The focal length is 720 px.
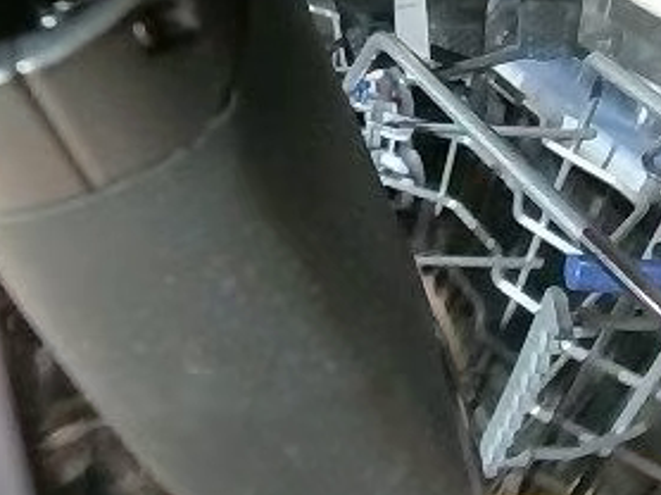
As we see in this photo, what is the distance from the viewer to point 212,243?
0.188ft

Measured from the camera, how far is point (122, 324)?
6.2cm

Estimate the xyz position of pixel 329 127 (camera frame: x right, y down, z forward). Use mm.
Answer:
(0, -10, 62)

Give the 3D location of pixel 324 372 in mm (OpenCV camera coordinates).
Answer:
(0, 11, 67)

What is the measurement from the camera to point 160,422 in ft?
0.230

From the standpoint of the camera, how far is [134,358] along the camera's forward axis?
65mm

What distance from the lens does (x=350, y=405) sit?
0.232 ft

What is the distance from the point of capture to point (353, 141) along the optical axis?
6.6 centimetres

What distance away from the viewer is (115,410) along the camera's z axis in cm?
7.2

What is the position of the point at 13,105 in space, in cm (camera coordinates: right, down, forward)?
(-2.1, -1.0, 5.1)

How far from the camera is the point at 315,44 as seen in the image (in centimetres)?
6.1

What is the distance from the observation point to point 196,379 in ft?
0.214
